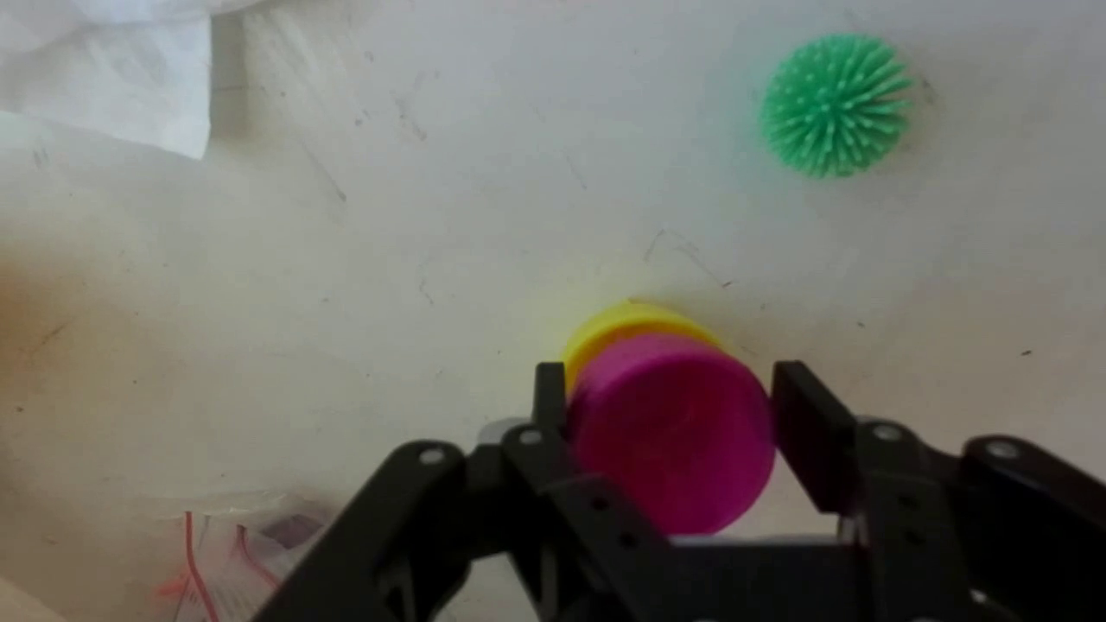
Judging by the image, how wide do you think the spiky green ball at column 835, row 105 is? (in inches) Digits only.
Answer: 1.6
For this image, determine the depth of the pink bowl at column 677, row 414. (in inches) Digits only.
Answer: 7.1
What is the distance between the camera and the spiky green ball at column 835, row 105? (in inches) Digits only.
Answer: 6.8
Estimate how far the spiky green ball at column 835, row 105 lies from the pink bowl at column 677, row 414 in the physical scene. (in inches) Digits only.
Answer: 3.7
